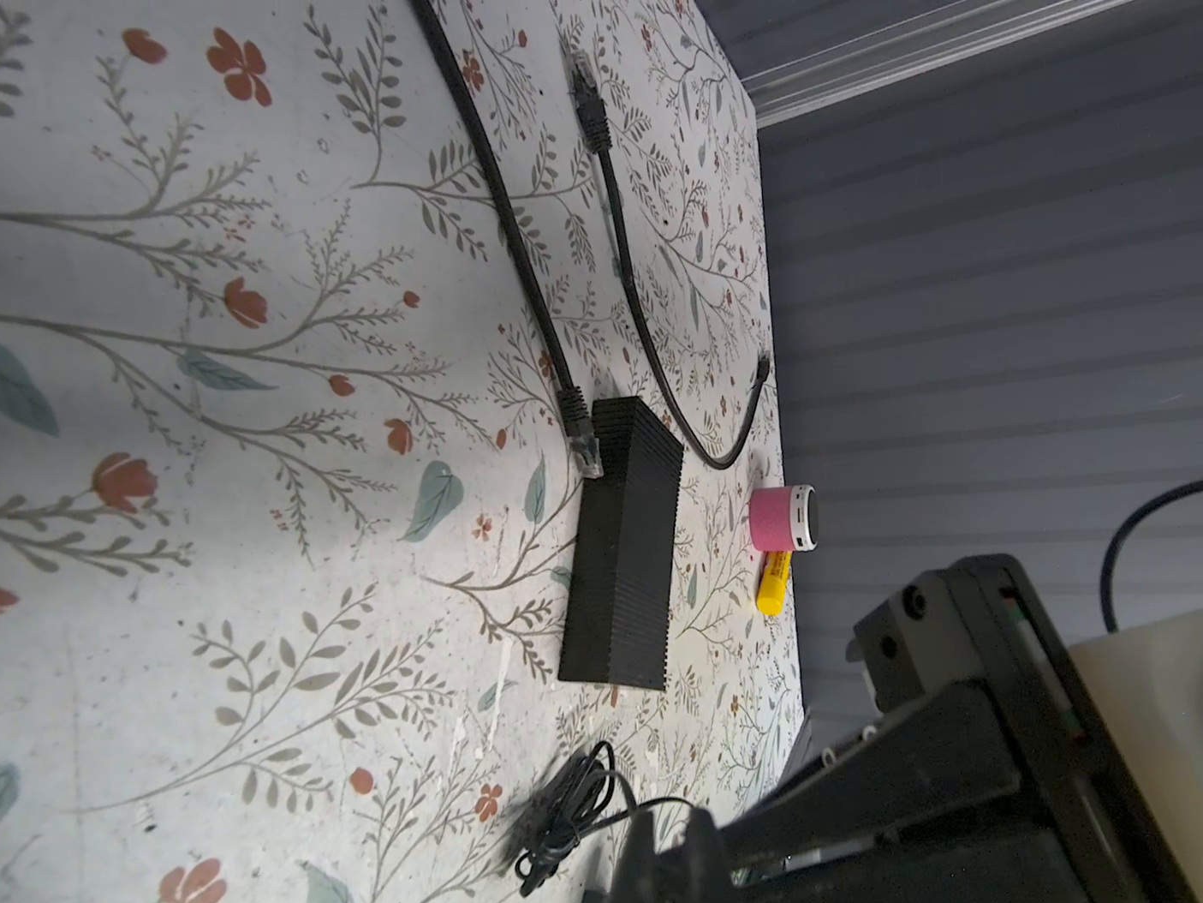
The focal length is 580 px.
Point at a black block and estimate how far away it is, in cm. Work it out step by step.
Position in the image: (614, 648)
Edge pixels: (611, 682), (640, 399)
Apparent size = √((640 - 611)² + (682 - 399)²) = 284 px
Actual size ≈ 13.5 cm
Distance = focal length · actual size / apparent size = 580 · 13.5 / 284 = 27.6 cm
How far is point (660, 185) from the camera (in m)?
0.41
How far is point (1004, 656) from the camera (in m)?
0.13
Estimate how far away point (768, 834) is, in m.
0.11
